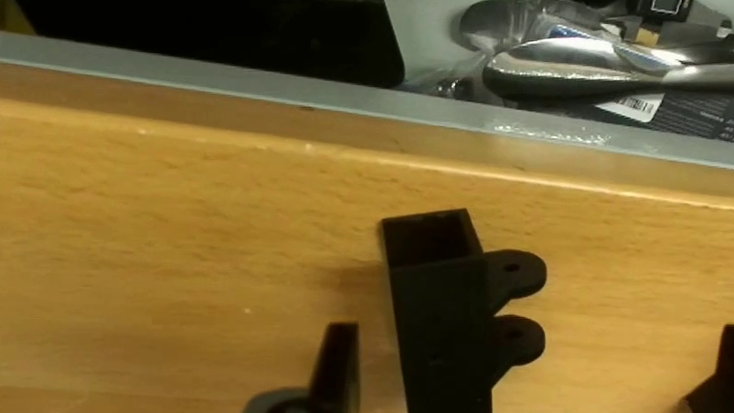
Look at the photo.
Q: Judging from the image, how far is point [379, 274] from point [590, 234]? Give it in centimeters. Leave out the unit.
A: 8.0
Q: In this image, which is closer: point [590, 234] or point [384, 92]?
A: point [590, 234]
Q: Tell me how far into the scene point [379, 274] sits, measured from the camera. Give it in centimeters. Leave out the unit.
A: 24.6
Q: Distance between point [184, 157] and point [721, 349] please
Give it in centimeters. Leave out the unit.
A: 16.6
Q: nearer the camera? point [721, 349] or point [184, 157]
A: point [721, 349]
Q: Tell me how far into the scene point [432, 30] sits, measured from the camera. Give it in centimeters. Leave out the unit.
A: 35.5
Q: distance camera point [346, 46]
Give it in centimeters. Leave out the unit.
A: 32.7
Q: In the actual world, point [346, 46] is how far from point [384, 92]? Give it in centimeters. Leave out the unit.
A: 5.2
